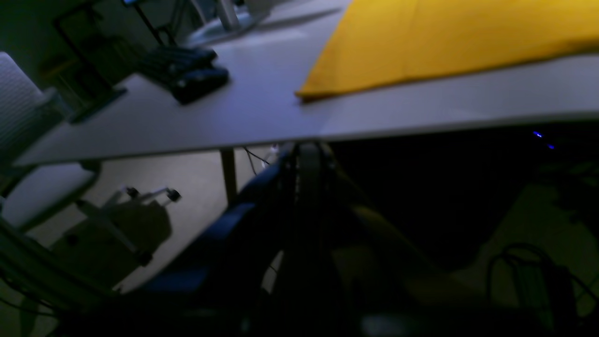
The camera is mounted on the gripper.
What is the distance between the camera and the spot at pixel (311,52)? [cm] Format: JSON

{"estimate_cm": 48.9}

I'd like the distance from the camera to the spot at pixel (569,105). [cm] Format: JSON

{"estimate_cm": 19.7}

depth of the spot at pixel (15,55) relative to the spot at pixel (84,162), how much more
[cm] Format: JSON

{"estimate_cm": 181.1}

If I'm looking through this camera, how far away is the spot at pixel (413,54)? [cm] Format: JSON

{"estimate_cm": 32.6}

